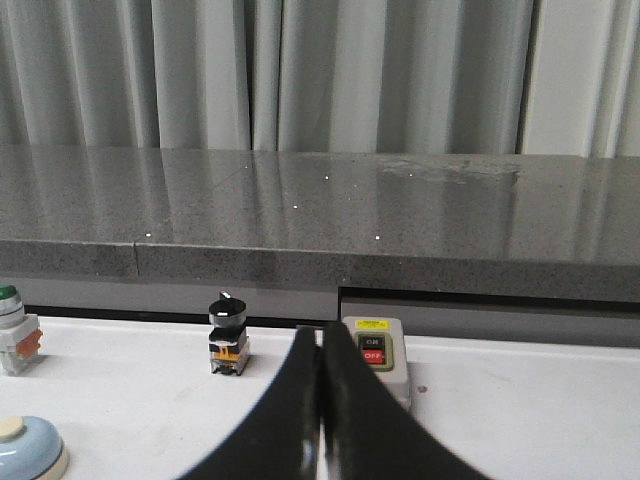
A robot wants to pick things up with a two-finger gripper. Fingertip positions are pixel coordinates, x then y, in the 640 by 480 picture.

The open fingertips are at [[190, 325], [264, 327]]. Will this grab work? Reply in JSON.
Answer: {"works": true}

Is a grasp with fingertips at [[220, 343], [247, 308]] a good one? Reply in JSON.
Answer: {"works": true}

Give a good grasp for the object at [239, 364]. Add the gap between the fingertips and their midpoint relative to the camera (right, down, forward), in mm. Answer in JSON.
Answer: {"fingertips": [[199, 324], [257, 324]], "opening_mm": 55, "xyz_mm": [-84, 91, 467]}

